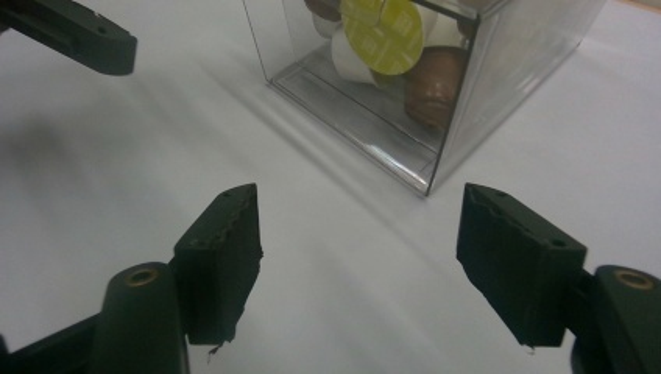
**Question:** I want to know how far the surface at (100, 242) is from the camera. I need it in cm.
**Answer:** 20.1

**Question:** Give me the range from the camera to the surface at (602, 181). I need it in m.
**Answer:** 0.195

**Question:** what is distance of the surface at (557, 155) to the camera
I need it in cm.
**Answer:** 20.7

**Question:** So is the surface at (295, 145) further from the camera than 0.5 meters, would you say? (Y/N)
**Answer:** N.

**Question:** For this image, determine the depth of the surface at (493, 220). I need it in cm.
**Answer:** 8.3

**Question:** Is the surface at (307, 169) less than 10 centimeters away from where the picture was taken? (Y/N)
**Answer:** N.

